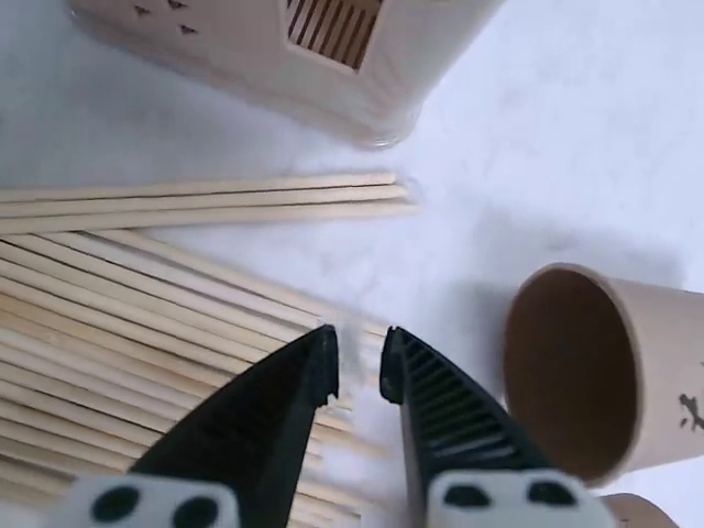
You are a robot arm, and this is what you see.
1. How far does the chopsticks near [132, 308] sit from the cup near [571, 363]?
About 17.5 cm
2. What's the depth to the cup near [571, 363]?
About 20.4 cm
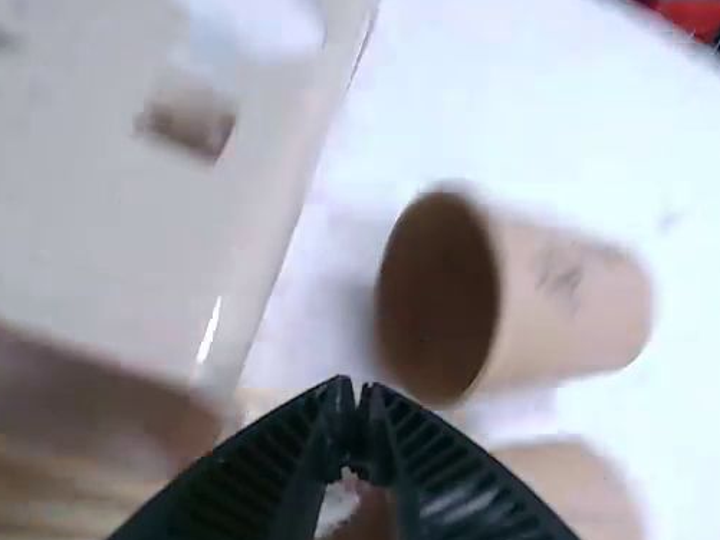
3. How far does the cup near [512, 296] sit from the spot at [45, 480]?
About 13.7 cm
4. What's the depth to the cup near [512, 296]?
About 17.9 cm
